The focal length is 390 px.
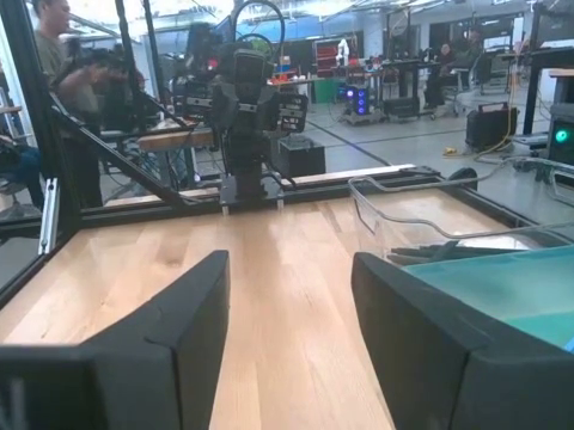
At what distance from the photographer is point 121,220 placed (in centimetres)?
75.0

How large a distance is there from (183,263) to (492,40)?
5.077 m

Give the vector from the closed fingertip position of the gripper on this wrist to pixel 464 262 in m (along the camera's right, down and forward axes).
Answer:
(0.166, 0.026, 0.268)

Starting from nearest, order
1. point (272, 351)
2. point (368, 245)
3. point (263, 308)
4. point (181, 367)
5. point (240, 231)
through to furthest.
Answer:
point (181, 367) < point (272, 351) < point (263, 308) < point (368, 245) < point (240, 231)

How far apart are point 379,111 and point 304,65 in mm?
1085

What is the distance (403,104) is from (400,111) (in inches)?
3.55

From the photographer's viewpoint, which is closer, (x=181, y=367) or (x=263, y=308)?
(x=181, y=367)

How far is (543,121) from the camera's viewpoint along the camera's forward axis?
415.2 centimetres

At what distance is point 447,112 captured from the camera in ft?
15.809

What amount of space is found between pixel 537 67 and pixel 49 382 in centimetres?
456.0

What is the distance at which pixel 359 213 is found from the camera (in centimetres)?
50.8

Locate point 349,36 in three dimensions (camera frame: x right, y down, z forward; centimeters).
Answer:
(71.5, -207.0, 453.5)

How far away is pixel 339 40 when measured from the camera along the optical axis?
14.845 feet

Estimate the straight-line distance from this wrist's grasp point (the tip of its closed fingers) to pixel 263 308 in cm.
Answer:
34.1

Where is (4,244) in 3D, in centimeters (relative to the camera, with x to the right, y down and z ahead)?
(-57.1, 5.9, 72.3)

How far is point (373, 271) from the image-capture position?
9.1 centimetres

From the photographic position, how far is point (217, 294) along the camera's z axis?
88mm

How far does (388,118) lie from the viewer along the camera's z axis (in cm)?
496.7

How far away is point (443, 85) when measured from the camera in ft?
15.629

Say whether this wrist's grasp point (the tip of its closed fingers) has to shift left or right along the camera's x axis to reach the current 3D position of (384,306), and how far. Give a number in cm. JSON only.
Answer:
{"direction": "right", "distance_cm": 2.0}

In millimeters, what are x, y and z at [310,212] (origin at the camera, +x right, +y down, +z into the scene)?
(41, -5, 717)

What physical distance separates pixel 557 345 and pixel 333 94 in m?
4.681

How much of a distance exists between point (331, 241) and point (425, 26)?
479.9 cm

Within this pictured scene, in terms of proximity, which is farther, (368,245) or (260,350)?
(368,245)

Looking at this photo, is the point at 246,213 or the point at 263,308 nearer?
the point at 263,308

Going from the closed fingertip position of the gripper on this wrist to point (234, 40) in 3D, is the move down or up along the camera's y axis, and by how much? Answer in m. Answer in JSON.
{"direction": "up", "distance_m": 0.303}

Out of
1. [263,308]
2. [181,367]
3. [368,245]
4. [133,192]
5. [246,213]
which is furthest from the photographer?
[133,192]
